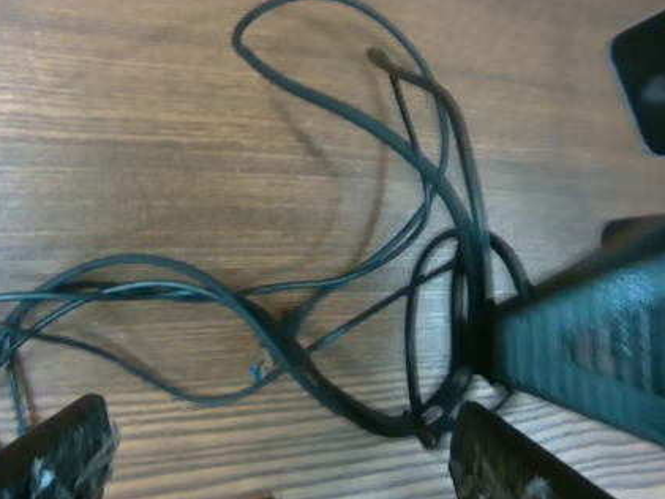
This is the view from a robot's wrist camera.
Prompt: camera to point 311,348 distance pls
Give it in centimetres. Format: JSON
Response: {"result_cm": 28.0}

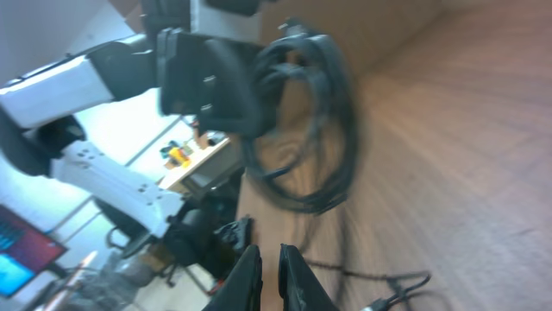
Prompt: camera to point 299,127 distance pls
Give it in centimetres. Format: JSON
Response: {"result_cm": 89.0}

